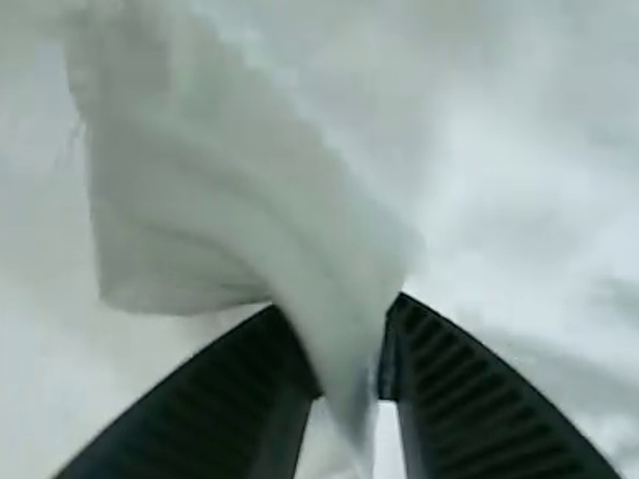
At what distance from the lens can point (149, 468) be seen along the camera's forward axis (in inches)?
3.55

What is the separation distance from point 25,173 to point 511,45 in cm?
10.8

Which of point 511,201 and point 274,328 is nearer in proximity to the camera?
point 274,328

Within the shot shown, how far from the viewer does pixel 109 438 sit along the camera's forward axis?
9.5cm

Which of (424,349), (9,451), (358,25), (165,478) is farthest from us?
(9,451)

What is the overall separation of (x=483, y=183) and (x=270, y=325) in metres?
0.067

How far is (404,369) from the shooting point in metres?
0.111

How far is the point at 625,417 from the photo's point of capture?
0.182 m

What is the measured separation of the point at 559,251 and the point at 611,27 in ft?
0.171

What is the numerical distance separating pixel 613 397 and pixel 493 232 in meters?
0.054

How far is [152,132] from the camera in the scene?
0.154m

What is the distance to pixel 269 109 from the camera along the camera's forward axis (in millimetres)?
154

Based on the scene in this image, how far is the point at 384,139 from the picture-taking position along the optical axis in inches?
6.27

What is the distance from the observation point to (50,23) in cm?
15.3

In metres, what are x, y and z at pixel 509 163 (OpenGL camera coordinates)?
(0.043, 0.017, -0.163)

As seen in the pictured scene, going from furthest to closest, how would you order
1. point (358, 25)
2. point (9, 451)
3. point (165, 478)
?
point (9, 451) > point (358, 25) > point (165, 478)

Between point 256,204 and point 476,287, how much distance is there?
0.184 ft

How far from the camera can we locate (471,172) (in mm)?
163

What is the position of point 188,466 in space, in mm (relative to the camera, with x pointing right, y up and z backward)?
(-15, -27, -91)

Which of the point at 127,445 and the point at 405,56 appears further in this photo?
the point at 405,56

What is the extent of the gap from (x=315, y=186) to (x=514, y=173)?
0.149 ft

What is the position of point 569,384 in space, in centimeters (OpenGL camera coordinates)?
(6.1, -3.6, -18.0)

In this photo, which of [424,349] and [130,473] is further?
[424,349]
